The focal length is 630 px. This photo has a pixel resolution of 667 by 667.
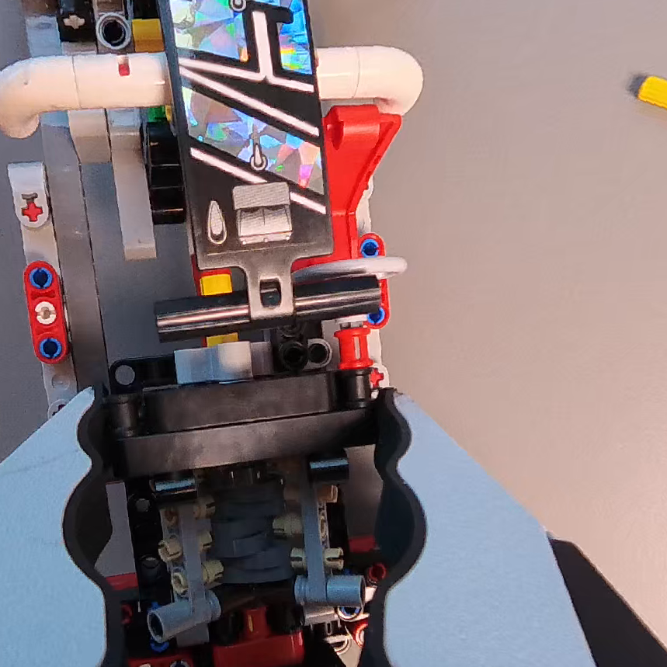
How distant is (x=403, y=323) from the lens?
182mm

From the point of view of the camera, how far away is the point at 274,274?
11.0cm

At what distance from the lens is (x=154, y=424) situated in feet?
0.386

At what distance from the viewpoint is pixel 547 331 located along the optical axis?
0.172 meters

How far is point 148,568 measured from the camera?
13.2cm

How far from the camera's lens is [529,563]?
0.086m

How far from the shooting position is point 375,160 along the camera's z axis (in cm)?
13.8
